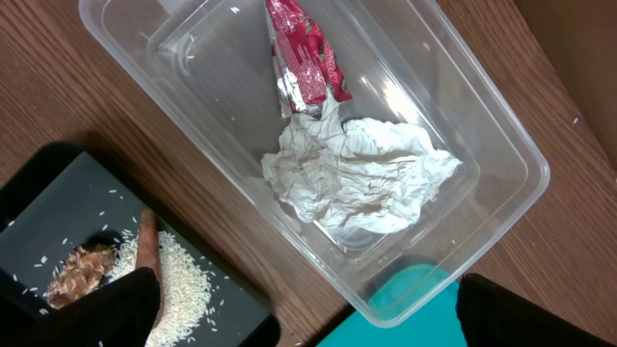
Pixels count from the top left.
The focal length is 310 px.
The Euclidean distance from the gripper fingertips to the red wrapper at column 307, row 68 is 21.6 centimetres.
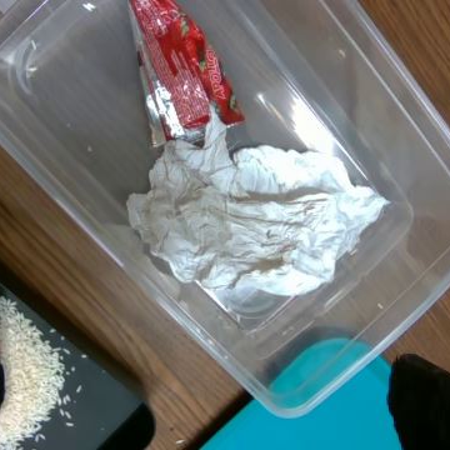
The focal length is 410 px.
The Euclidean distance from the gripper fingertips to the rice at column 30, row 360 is 26.7 centimetres.
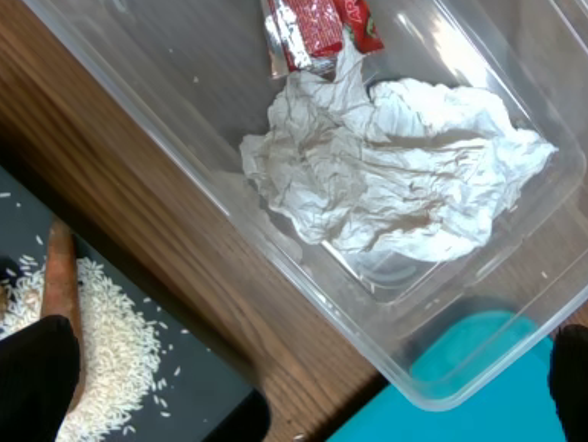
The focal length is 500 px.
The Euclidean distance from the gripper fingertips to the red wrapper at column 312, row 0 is 21.7 centimetres.
